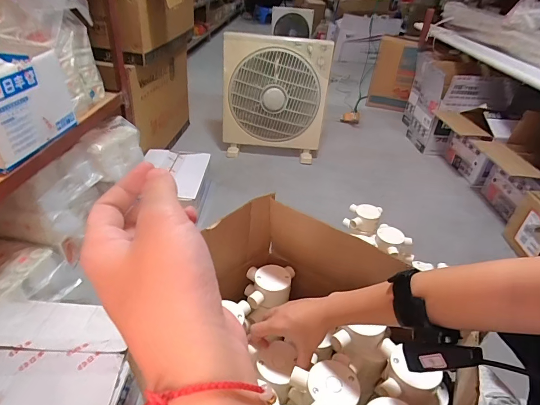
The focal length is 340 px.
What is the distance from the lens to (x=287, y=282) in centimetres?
60.4

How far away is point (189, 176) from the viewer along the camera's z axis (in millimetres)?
1054

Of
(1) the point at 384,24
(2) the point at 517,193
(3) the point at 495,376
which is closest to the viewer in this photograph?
(3) the point at 495,376

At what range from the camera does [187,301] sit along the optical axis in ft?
0.405

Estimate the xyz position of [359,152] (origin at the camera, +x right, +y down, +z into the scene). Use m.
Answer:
(0.377, -0.210, 1.451)

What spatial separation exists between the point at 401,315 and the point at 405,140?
1.364 m

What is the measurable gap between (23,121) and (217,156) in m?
0.749

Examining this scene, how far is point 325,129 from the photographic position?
1564mm

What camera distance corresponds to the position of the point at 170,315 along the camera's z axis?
120mm

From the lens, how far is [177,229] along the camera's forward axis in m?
0.139

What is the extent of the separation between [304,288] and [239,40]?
83.8 cm

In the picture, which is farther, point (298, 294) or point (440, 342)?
point (298, 294)

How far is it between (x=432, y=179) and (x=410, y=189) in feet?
0.398

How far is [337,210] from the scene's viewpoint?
1219mm

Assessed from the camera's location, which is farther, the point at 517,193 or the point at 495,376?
the point at 517,193

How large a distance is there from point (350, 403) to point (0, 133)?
0.609 meters

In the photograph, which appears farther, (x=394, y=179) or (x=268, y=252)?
(x=394, y=179)

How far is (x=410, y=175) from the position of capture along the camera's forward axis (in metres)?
1.351

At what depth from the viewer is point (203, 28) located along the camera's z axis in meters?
2.439

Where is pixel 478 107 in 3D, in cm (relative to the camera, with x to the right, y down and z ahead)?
(76.2, -34.6, 125.2)

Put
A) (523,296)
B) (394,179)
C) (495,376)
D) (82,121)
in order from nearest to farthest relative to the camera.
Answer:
1. (523,296)
2. (495,376)
3. (82,121)
4. (394,179)

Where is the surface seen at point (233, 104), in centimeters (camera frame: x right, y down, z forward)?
(-13.1, -34.9, 122.0)

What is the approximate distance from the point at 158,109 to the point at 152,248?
1061 mm
